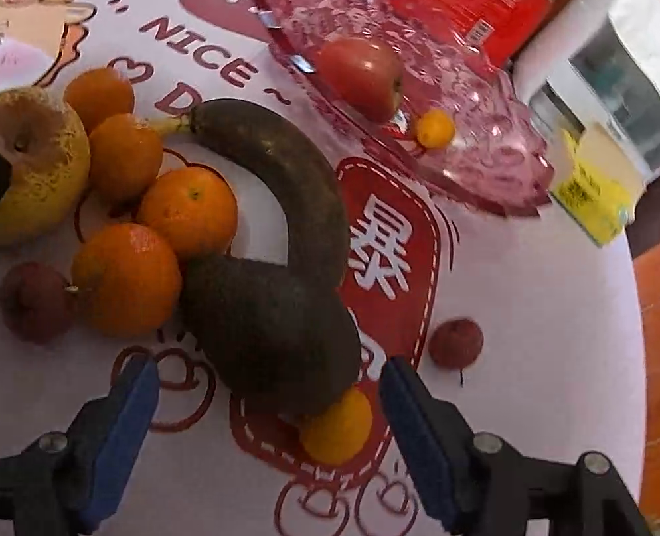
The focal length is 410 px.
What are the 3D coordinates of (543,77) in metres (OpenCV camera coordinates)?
(0.293, -0.244, 0.443)

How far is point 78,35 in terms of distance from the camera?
20.1cm

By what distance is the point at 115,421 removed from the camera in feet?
0.254

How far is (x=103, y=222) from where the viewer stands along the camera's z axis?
6.66 inches

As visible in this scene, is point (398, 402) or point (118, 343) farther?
point (118, 343)

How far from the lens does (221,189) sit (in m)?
0.170

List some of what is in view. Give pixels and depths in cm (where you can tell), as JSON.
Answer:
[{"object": "small orange kumquat", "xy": [335, 426], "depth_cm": 16.2}, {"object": "blackened banana", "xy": [281, 169], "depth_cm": 20.8}, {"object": "pink cut-glass bowl", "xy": [499, 156]}, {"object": "small reddish lychee", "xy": [35, 302], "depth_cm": 11.8}, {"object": "red apple", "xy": [364, 75], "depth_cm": 24.1}, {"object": "tangerines", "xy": [129, 276], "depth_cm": 13.1}]

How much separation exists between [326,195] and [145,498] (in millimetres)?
167

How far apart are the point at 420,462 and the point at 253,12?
1.165 ft

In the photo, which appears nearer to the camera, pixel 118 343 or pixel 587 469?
pixel 587 469

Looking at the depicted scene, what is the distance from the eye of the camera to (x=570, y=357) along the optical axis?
0.330m

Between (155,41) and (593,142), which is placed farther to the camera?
(593,142)

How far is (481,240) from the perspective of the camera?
316 mm

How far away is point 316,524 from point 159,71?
27.5 centimetres

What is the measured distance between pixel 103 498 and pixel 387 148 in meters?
0.175

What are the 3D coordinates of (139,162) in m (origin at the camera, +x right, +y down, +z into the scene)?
(-0.081, -0.045, 0.156)

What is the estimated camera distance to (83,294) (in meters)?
0.129

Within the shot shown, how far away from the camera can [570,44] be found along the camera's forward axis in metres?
0.398
